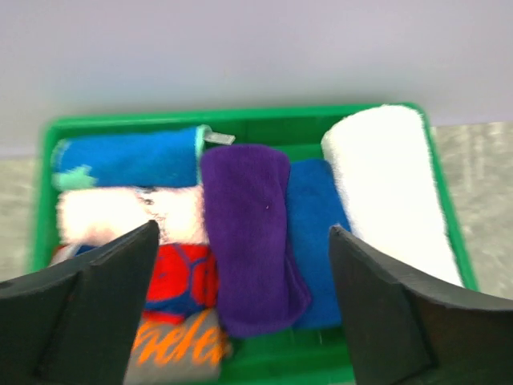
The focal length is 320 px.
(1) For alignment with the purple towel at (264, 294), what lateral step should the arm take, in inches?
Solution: Right: 0.5 inches
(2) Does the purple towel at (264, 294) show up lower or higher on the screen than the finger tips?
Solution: Lower
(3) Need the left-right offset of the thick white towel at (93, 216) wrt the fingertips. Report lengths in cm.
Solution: Left: 13.3 centimetres
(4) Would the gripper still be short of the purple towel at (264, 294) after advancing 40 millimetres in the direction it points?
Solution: No
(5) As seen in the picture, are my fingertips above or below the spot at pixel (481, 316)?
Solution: Above
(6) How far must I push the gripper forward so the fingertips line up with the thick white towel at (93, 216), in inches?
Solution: 2.8 inches
